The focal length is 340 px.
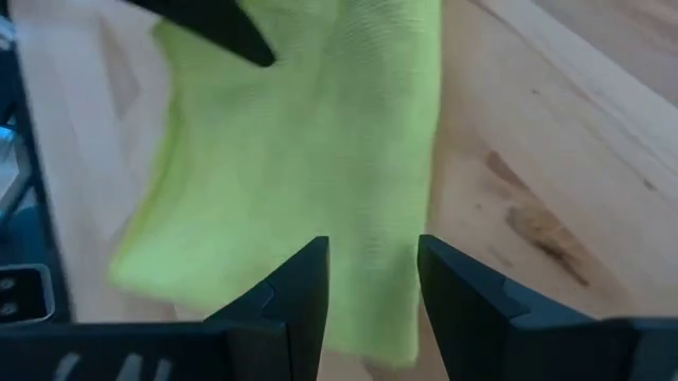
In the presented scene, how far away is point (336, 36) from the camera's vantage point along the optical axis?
0.487 ft

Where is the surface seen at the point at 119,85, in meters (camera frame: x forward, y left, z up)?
(0.252, 0.167, 0.079)

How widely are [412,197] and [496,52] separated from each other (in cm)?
6.2

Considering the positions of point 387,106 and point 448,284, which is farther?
point 387,106

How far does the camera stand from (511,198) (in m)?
0.12

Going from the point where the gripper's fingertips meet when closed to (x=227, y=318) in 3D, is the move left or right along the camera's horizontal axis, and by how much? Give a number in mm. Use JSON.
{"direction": "left", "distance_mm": 30}

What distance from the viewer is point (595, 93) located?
0.360ft

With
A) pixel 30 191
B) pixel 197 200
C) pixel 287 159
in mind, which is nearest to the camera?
pixel 287 159

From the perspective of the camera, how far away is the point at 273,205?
0.517 ft

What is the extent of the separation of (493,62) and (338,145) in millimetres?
67

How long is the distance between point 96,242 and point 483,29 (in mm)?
267

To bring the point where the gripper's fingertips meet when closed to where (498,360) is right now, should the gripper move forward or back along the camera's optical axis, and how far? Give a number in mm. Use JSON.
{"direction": "back", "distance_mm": 48}

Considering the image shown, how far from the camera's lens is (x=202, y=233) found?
0.17 meters

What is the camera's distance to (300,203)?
0.15m

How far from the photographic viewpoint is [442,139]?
0.13 metres

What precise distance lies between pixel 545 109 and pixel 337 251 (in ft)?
0.30

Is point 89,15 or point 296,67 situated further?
point 89,15

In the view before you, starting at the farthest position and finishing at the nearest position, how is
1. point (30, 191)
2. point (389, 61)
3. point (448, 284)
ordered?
point (30, 191), point (389, 61), point (448, 284)

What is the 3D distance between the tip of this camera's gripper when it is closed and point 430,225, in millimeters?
30

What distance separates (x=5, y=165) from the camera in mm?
313

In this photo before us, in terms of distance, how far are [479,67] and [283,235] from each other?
4.17 inches

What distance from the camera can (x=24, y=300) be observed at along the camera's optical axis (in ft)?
0.73

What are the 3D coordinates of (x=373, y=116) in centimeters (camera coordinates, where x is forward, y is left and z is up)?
(13.8, -1.2, 3.0)

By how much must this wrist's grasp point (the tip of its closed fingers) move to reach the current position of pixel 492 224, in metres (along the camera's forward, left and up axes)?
(0.010, -0.041, 0.007)

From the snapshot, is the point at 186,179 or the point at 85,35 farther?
the point at 85,35

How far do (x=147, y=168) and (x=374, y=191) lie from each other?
0.16 meters

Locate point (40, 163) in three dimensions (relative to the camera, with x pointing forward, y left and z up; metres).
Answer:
(0.294, 0.263, 0.025)
